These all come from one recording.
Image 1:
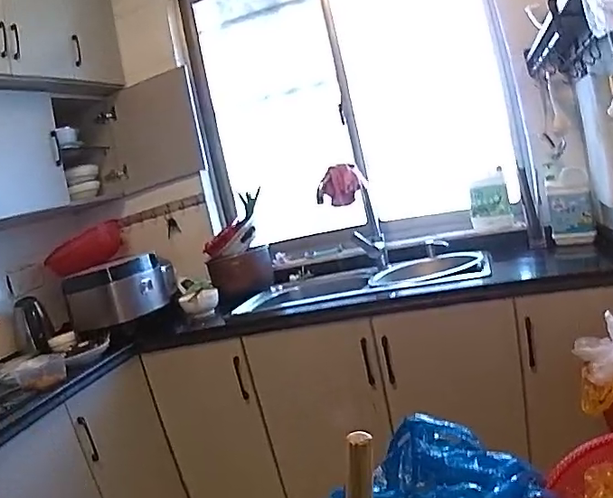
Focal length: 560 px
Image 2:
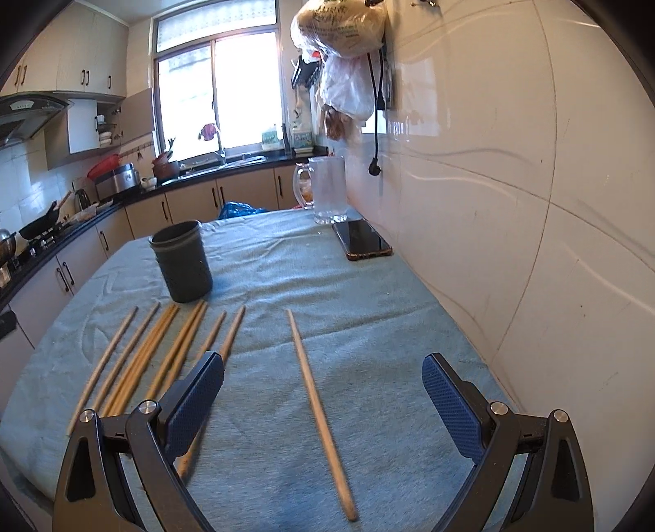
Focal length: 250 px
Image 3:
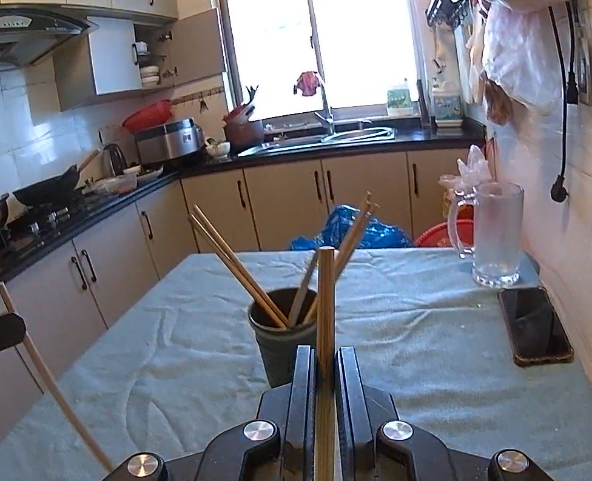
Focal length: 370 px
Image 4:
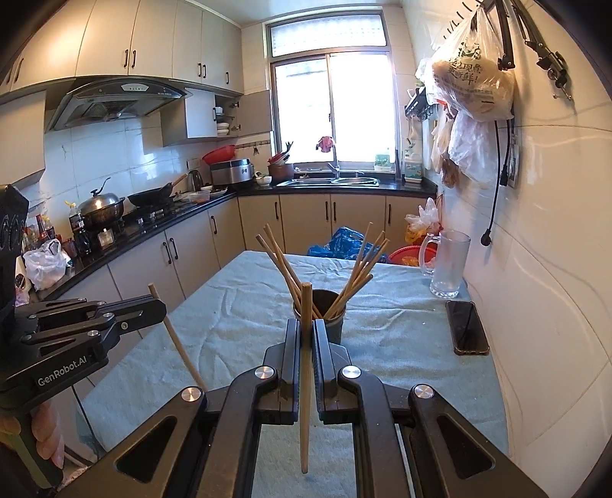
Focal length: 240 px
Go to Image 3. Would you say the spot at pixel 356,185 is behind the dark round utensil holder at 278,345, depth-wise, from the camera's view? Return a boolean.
True
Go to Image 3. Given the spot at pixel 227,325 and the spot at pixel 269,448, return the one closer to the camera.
The spot at pixel 269,448
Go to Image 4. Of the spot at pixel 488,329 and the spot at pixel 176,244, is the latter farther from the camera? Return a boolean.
True
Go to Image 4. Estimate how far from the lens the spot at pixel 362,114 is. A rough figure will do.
Around 6 feet
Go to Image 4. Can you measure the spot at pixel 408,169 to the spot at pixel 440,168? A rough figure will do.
Around 3 feet
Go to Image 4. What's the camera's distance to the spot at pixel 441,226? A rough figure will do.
Around 4 feet
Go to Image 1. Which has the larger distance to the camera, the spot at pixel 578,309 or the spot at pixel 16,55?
The spot at pixel 16,55
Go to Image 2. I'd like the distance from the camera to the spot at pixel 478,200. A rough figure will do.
Around 1 foot
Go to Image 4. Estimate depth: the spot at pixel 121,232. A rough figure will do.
Around 3 feet
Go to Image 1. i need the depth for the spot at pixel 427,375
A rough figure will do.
Around 5 feet
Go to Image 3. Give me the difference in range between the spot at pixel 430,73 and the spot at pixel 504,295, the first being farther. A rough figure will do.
Around 4 feet
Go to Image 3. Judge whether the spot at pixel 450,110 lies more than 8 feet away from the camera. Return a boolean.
False
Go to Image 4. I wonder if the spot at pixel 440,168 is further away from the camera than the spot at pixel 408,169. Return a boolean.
False
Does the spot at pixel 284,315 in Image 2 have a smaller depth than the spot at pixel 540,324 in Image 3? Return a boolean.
True
